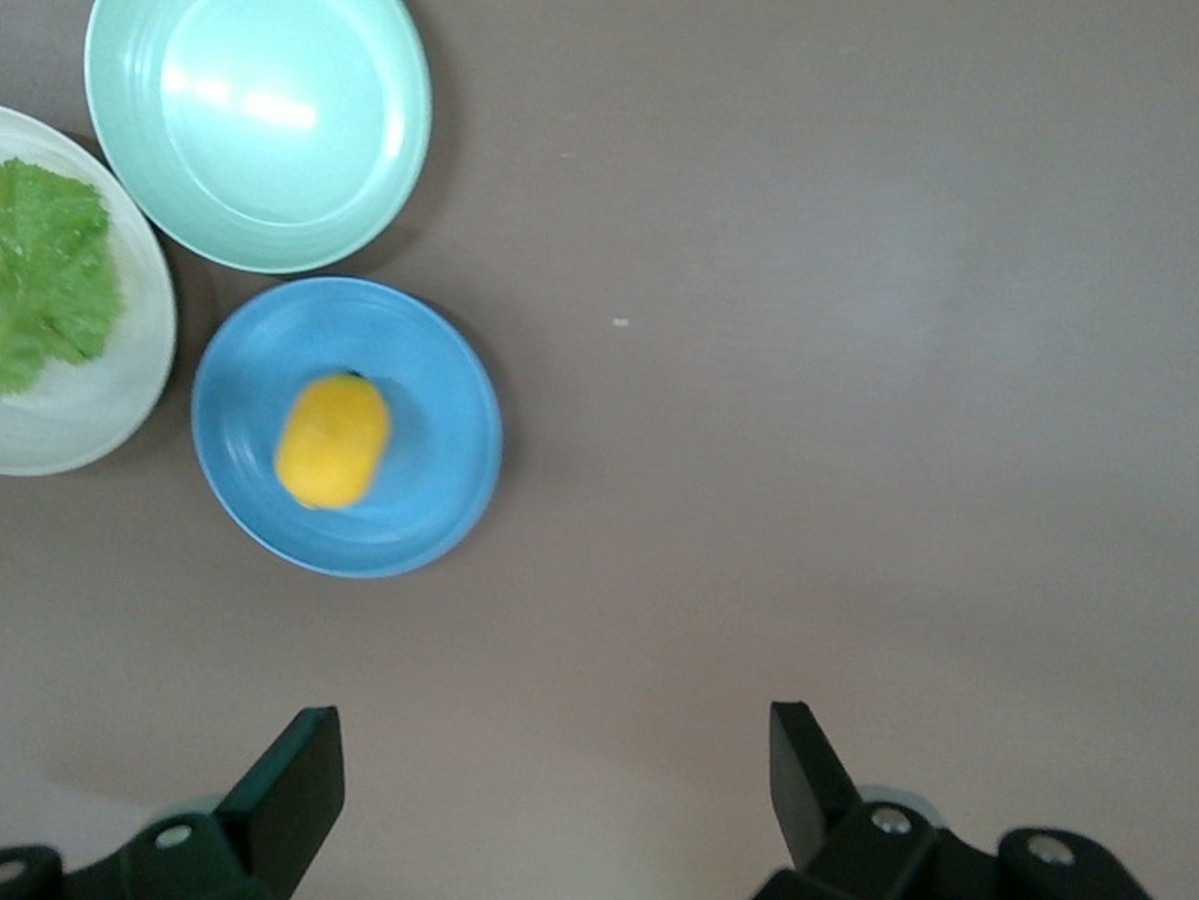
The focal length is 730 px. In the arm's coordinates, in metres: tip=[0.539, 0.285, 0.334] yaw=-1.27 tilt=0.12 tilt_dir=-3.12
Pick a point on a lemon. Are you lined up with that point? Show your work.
Lemon: pixel (334, 441)
Where the gripper would land: (598, 429)
Error right in the picture ≈ -0.153 m
Error up in the picture ≈ 0.007 m
Picture right, in the arm's axes = (cos(yaw), sin(yaw)) = (cos(-1.27), sin(-1.27)) = (0.296, -0.955)
Picture up, in the arm's axes = (-sin(yaw), cos(yaw)) = (0.955, 0.296)
Move = error right · picture right + error up · picture up = -0.153 · (0.296, -0.955) + 0.007 · (0.955, 0.296) = (-0.039, 0.148) m
Goal = tip + move = (0.539, 0.285) + (-0.039, 0.148) = (0.500, 0.433) m
Length of the move = √((-0.039)² + 0.148²) = 0.153 m
Lined up (within 0.02 m)? 0.153 ≥ 0.02, so no
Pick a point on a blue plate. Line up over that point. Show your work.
Blue plate: pixel (441, 486)
Where the gripper would land: (598, 429)
Error right in the picture ≈ -0.106 m
Error up in the picture ≈ -0.036 m
Picture right, in the arm's axes = (cos(yaw), sin(yaw)) = (cos(-1.27), sin(-1.27)) = (0.296, -0.955)
Picture up, in the arm's axes = (-sin(yaw), cos(yaw)) = (0.955, 0.296)
Move = error right · picture right + error up · picture up = -0.106 · (0.296, -0.955) + (-0.036) · (0.955, 0.296) = (-0.066, 0.091) m
Goal = tip + move = (0.539, 0.285) + (-0.066, 0.091) = (0.473, 0.376) m
Length of the move = √((-0.066)² + 0.091²) = 0.112 m
Already lined up (within 0.02 m)? 0.112 ≥ 0.02, so no
